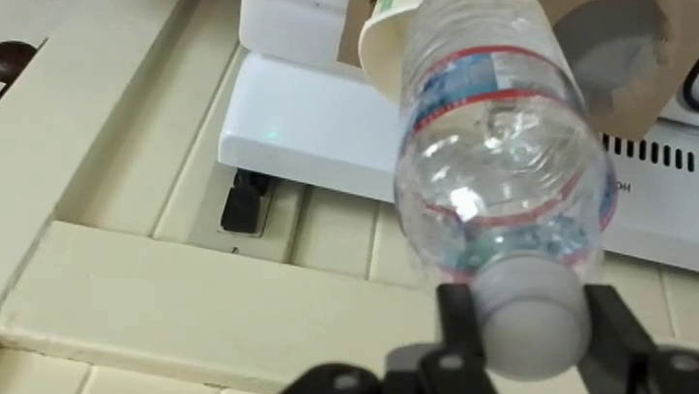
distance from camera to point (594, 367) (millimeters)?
150 millimeters
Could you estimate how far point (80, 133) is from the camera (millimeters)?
582 millimeters
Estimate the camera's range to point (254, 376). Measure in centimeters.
45.5 centimeters
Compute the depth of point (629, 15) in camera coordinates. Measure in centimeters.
43.7 centimeters
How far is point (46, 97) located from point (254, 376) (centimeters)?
31.0 centimeters
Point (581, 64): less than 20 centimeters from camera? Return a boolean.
False
